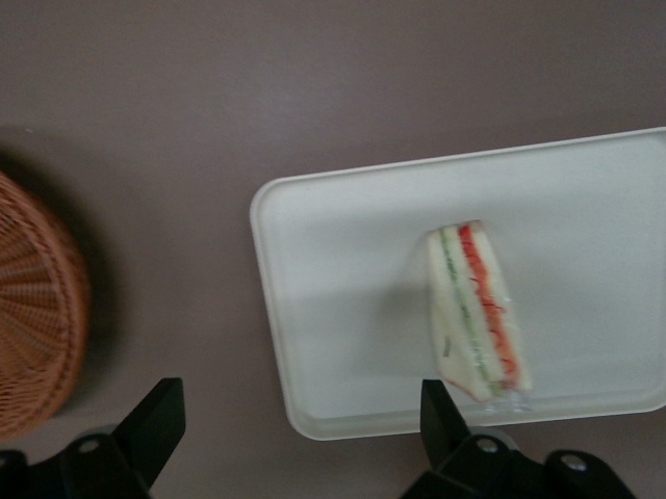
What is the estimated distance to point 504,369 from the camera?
0.287m

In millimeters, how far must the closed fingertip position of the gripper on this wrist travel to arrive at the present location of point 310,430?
280

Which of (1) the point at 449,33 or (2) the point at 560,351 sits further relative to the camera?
(2) the point at 560,351

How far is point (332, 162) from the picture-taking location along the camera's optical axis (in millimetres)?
352

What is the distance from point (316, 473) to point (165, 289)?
0.252 m

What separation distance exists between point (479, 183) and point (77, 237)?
1.221ft

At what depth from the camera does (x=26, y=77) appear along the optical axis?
0.347 metres

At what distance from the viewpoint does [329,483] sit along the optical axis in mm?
435

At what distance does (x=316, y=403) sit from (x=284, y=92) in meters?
0.299

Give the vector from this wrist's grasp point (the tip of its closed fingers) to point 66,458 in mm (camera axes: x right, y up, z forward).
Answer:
(-54, 2, -64)

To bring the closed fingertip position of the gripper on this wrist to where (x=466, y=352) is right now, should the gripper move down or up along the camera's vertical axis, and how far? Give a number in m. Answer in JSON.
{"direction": "down", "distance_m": 0.022}

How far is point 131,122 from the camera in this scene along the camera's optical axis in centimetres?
35.1

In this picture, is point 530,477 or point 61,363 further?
point 61,363

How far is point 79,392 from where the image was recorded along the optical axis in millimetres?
420

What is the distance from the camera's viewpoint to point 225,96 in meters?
0.343

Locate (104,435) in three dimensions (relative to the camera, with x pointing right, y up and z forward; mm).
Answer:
(-62, -49, 108)

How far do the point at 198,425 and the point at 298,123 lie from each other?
32.5 cm

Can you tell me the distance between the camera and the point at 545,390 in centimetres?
39.4

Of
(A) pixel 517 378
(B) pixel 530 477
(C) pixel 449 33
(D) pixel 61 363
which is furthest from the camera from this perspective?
(D) pixel 61 363

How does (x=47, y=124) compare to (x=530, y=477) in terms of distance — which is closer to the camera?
(x=530, y=477)

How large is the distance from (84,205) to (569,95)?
0.434 m

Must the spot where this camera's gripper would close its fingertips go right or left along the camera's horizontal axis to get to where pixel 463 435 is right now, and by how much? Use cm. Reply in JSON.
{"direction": "right", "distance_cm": 4.8}

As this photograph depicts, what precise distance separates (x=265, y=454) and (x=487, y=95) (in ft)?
1.351

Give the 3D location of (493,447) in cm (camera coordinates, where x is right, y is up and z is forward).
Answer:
(4.0, -4.8, 10.1)

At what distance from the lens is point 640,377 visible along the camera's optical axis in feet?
1.263

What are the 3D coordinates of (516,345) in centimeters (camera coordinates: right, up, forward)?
(13.2, -6.6, 29.4)

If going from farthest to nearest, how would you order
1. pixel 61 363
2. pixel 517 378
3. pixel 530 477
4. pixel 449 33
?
pixel 61 363
pixel 449 33
pixel 517 378
pixel 530 477
